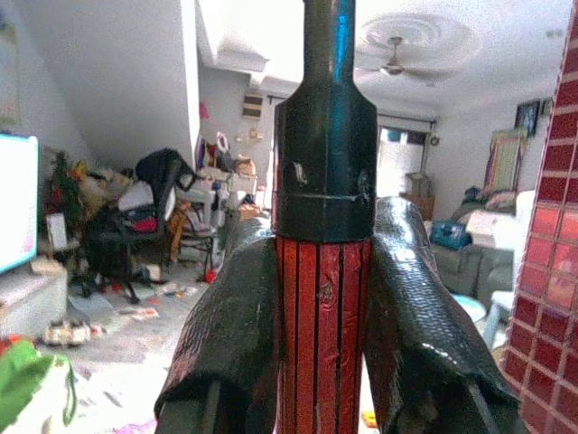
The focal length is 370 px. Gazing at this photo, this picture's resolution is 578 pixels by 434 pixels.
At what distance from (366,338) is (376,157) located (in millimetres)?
40

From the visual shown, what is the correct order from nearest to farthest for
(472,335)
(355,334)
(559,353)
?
1. (472,335)
2. (355,334)
3. (559,353)

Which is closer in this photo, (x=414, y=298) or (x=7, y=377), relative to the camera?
(x=414, y=298)

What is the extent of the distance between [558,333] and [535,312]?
0.044 metres

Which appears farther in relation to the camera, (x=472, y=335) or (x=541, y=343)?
(x=541, y=343)

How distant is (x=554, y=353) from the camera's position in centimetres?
50.7

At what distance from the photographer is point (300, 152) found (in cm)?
7.2

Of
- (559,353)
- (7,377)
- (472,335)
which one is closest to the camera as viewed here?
(472,335)

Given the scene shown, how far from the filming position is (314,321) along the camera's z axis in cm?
7.9

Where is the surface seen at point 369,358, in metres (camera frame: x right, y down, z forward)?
(0.016, 0.031, 0.079)

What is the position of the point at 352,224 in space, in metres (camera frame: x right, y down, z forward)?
(0.012, 0.002, 0.074)

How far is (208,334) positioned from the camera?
2.31 inches

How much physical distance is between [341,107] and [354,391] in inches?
2.55

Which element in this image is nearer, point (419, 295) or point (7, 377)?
point (419, 295)

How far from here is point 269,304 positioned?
66 mm

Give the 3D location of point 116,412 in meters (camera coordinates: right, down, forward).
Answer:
(-0.633, 0.699, 1.292)

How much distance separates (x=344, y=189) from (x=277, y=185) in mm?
14

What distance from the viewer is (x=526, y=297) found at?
56.1 centimetres

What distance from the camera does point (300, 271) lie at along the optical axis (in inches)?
3.02

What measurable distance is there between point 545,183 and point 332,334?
56.0 cm

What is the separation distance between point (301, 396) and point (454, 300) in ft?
0.145

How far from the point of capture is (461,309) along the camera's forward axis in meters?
0.063

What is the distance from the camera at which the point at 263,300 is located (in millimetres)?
66
